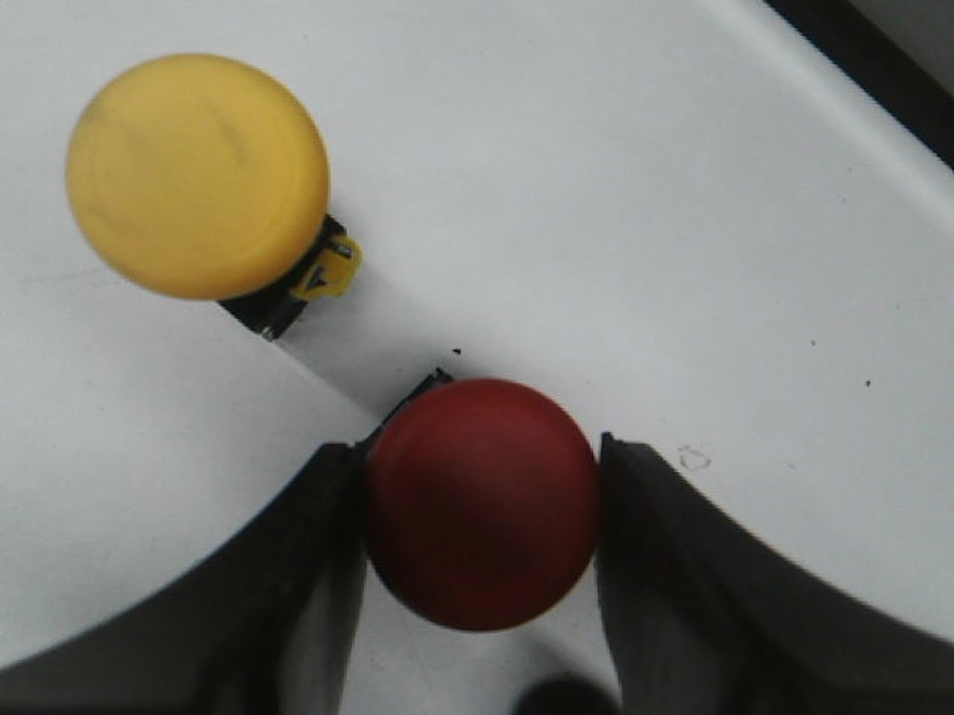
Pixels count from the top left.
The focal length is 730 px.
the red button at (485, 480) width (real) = 3.6cm.
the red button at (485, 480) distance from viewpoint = 11.1cm.
